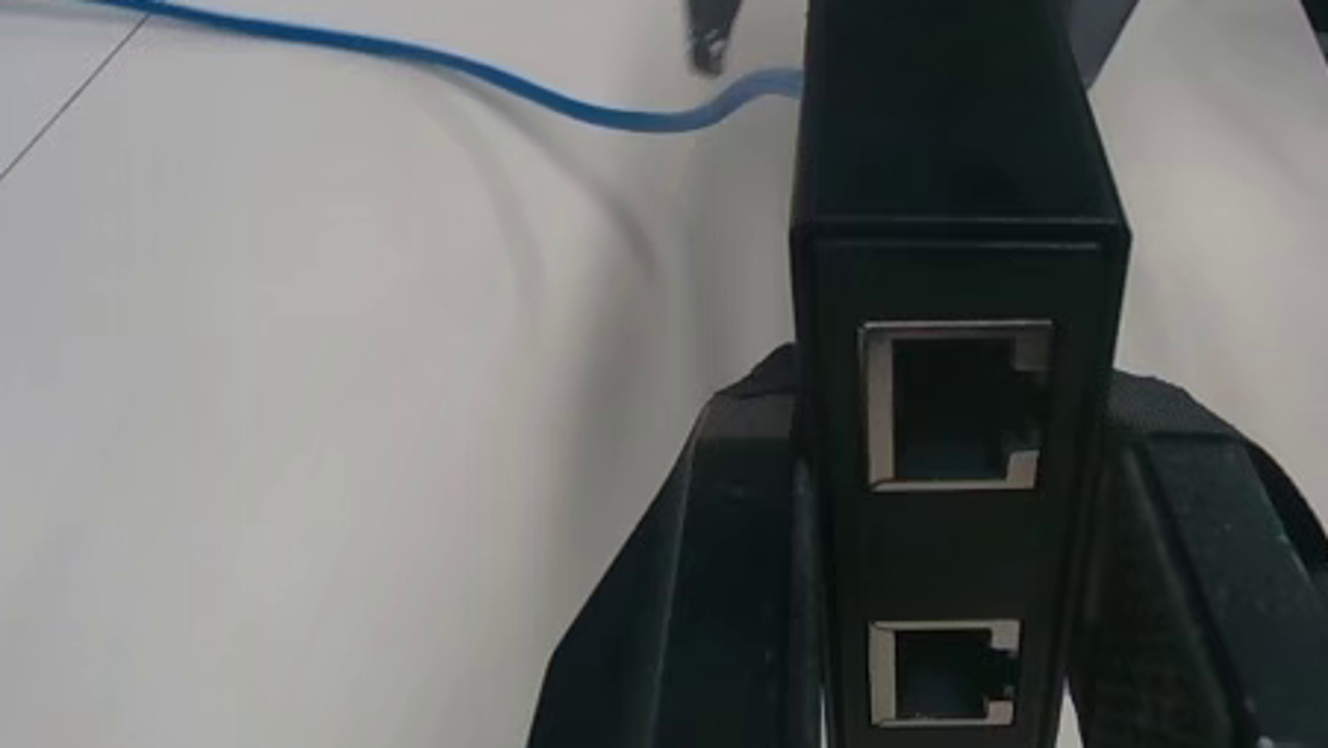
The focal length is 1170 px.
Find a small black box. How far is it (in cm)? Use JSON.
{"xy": [958, 216], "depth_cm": 7.1}
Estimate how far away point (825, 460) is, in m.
0.078
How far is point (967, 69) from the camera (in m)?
0.084
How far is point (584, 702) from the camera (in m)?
0.063
